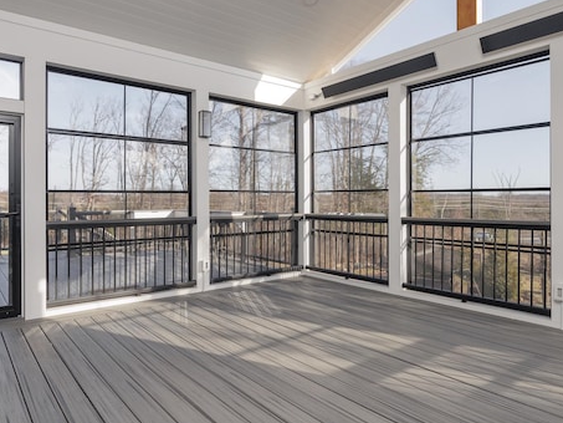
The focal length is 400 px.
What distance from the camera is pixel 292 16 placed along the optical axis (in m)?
4.64

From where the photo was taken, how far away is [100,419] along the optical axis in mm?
2057

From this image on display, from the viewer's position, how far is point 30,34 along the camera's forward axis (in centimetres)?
382

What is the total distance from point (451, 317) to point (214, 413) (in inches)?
103

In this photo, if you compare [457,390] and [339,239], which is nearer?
[457,390]

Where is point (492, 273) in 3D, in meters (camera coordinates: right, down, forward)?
(2.16, 0.63, 4.03)

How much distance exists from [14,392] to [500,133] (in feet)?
14.4

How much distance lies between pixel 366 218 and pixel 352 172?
71cm

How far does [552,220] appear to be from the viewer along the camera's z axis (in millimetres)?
3423

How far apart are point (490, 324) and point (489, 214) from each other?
108cm

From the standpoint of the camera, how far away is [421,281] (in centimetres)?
460

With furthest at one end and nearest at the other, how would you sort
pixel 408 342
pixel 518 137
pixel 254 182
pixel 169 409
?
pixel 254 182 → pixel 518 137 → pixel 408 342 → pixel 169 409

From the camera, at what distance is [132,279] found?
4.62 meters

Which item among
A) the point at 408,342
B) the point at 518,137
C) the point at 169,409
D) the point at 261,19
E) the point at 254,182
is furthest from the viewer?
the point at 254,182

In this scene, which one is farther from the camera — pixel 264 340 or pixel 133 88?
pixel 133 88

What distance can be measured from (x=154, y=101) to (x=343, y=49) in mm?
2583

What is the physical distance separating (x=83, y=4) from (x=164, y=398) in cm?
360

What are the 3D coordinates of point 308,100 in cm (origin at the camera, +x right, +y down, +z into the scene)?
(41, -165, 590)

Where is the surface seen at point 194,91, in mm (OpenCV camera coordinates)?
(-1067, -1478, 4930)

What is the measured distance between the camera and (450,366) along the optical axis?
105 inches

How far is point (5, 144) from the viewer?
3.84m

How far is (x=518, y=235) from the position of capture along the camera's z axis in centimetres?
381

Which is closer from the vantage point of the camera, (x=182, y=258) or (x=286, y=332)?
(x=286, y=332)
